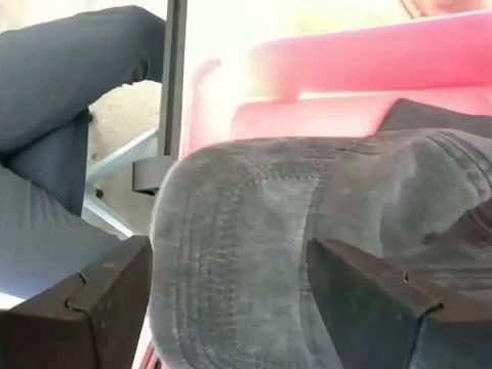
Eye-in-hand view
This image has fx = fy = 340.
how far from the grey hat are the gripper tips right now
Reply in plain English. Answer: My estimate: 0.061 meters.
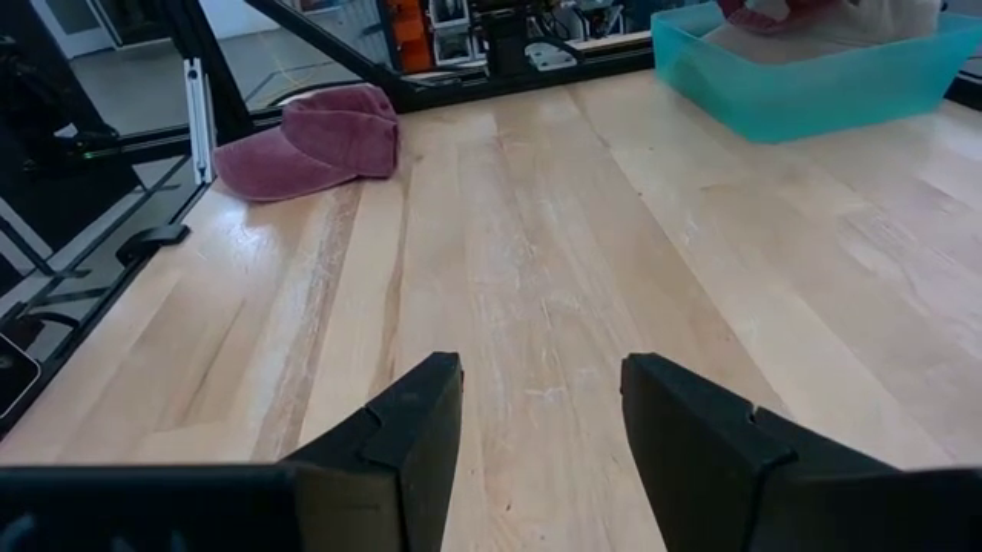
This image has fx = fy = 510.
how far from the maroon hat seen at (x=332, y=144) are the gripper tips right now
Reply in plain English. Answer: My estimate: 0.444 meters.
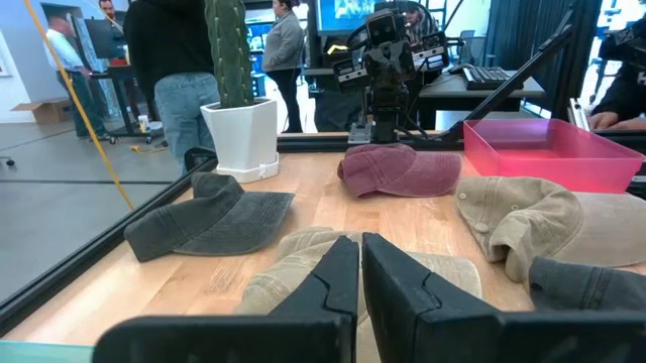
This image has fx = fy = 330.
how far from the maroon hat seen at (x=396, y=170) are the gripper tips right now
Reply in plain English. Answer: My estimate: 0.445 meters.
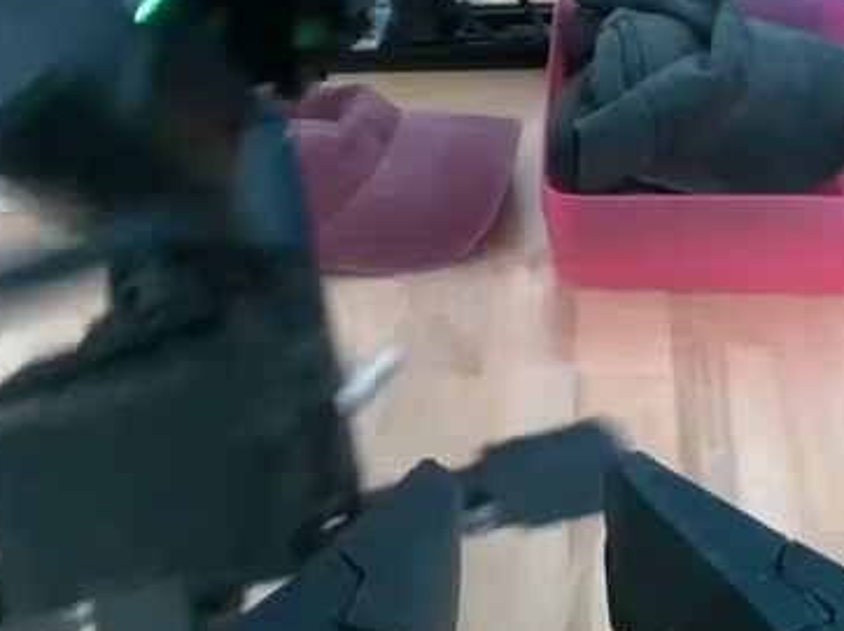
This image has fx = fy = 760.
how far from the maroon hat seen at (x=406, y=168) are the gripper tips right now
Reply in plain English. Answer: My estimate: 0.351 meters.
